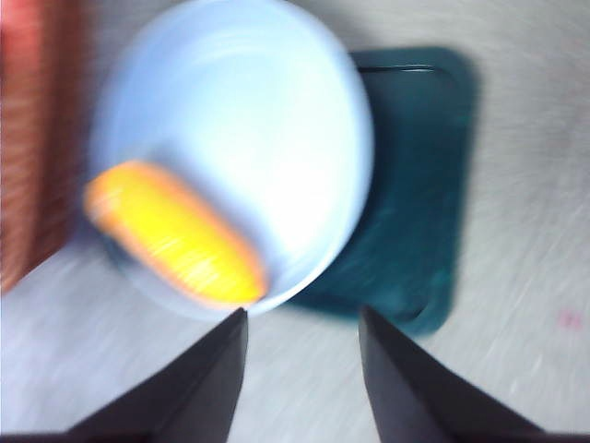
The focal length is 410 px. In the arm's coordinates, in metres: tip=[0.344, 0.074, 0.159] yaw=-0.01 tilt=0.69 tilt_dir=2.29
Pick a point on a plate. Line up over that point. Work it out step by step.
Plate: pixel (250, 121)
Where the gripper would land: (411, 298)
Offset right in the picture ≈ -0.100 m
Offset up in the picture ≈ 0.113 m
Picture right, in the arm's axes = (cos(yaw), sin(yaw)) = (cos(-0.01), sin(-0.01)) = (1.000, -0.010)
Picture up, in the arm's axes = (-sin(yaw), cos(yaw)) = (0.010, 1.000)
Move = offset right * picture right + offset up * picture up = -0.100 * (1.000, -0.010) + 0.113 * (0.010, 1.000) = (-0.099, 0.114) m
Target = tip + move = (0.344, 0.074) + (-0.099, 0.114) = (0.245, 0.188) m
Distance to move = sqrt((-0.099)^2 + 0.114^2) = 0.151 m
Already lined up (within 0.02 m)? 0.151 >= 0.02, so no
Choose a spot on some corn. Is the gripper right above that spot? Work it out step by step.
Corn: pixel (176, 235)
Where the gripper would land: (411, 298)
Offset right in the picture ≈ -0.127 m
Offset up in the picture ≈ 0.035 m
Picture right, in the arm's axes = (cos(yaw), sin(yaw)) = (cos(-0.01), sin(-0.01)) = (1.000, -0.010)
Picture up, in the arm's axes = (-sin(yaw), cos(yaw)) = (0.010, 1.000)
Move = offset right * picture right + offset up * picture up = -0.127 * (1.000, -0.010) + 0.035 * (0.010, 1.000) = (-0.127, 0.036) m
Target = tip + move = (0.344, 0.074) + (-0.127, 0.036) = (0.217, 0.110) m
Distance to move = sqrt((-0.127)^2 + 0.036^2) = 0.132 m
Lined up (within 0.02 m)? 0.132 >= 0.02, so no
